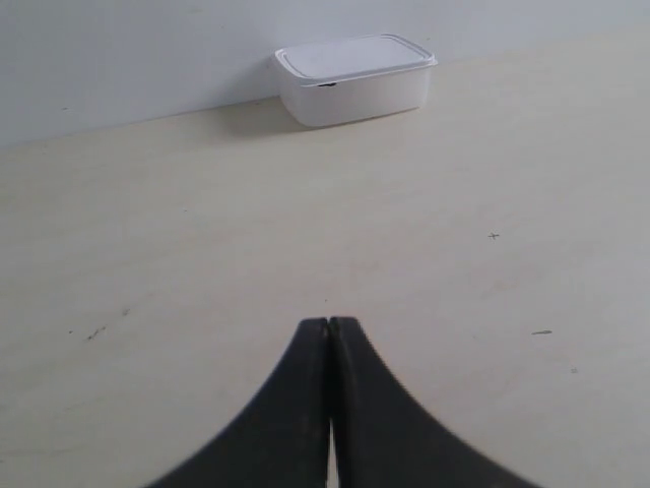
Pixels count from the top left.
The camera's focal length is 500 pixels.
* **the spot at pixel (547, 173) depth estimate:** 50.3 cm
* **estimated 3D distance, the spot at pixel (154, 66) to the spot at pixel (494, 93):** 43.8 cm
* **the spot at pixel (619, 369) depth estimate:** 31.3 cm
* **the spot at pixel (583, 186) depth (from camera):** 48.0 cm
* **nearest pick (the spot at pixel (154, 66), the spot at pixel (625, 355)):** The spot at pixel (625, 355)
